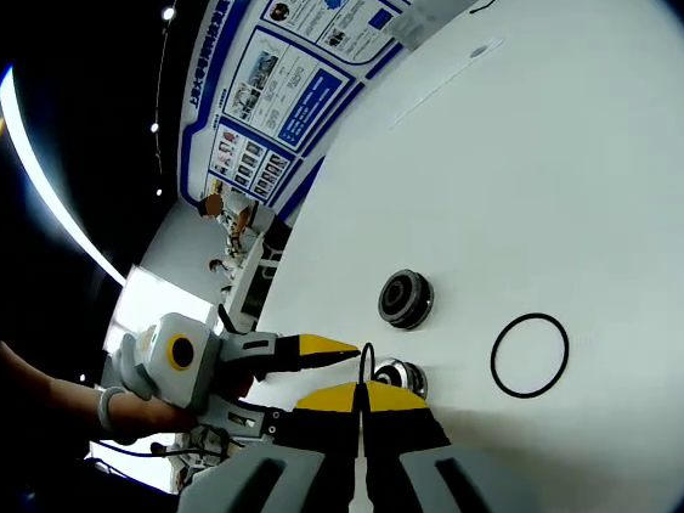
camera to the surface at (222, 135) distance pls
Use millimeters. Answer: 2703 millimeters
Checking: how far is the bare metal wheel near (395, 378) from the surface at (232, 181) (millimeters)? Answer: 3884 millimeters
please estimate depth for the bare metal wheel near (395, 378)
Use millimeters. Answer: 143 millimeters
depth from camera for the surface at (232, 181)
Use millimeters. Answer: 3454 millimeters
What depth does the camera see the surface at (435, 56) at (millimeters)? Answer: 460 millimeters
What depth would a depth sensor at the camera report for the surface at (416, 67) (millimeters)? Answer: 545 millimeters
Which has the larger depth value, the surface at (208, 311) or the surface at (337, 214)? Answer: the surface at (208, 311)
